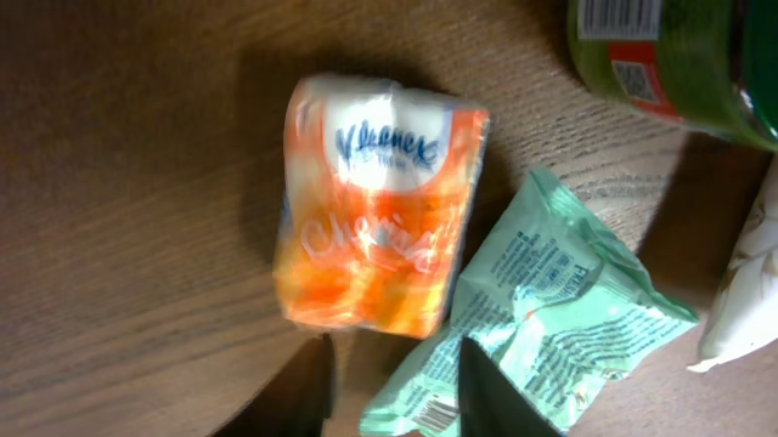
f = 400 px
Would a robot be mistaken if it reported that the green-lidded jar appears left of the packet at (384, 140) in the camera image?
yes
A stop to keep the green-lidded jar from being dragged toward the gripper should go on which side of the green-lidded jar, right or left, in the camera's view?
left
